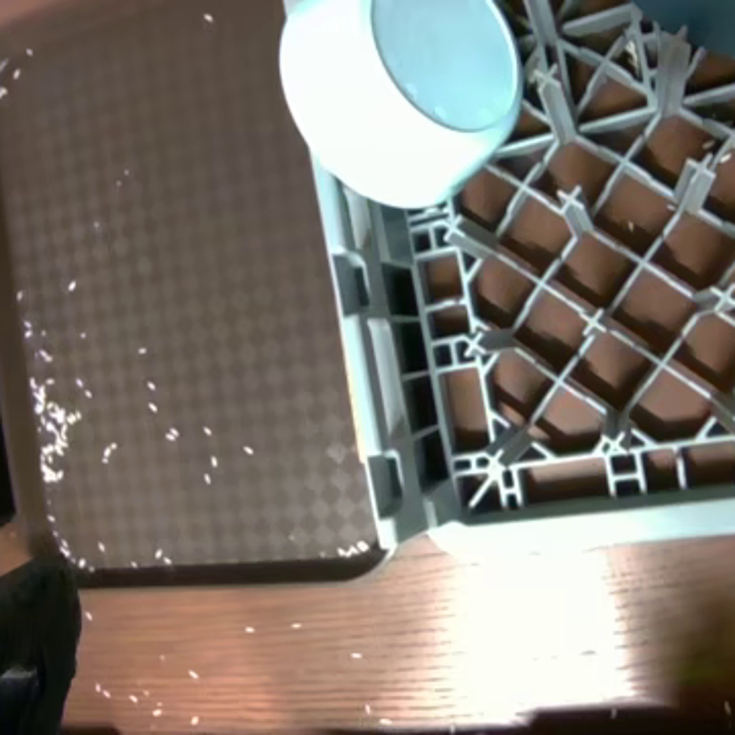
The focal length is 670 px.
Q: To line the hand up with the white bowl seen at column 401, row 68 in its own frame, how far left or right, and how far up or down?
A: 13 millimeters left and 69 millimeters up
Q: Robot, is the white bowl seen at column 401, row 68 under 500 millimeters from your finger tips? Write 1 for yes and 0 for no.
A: 1
